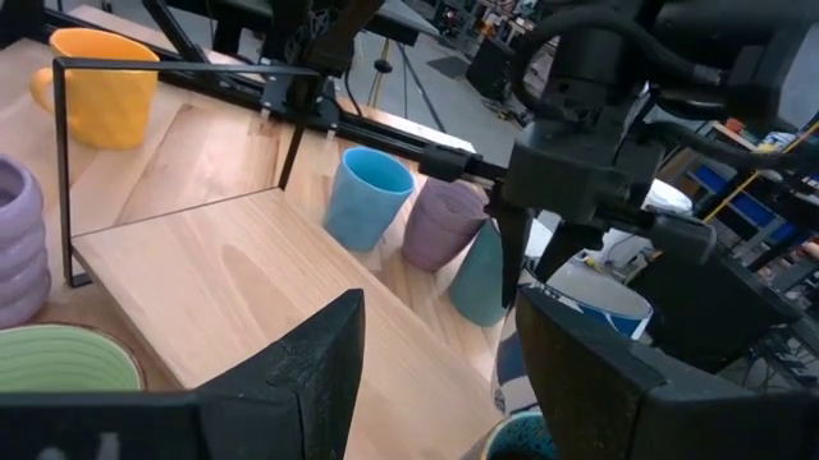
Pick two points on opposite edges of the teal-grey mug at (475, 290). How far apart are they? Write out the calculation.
Actual span ≈ 10.4 cm
Edges: (474, 241), (477, 325)
Span in pixels = √((477 - 474)² + (325 - 241)²) = 84 px
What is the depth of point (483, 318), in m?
0.498
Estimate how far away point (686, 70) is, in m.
0.206
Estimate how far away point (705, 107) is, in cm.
21.2
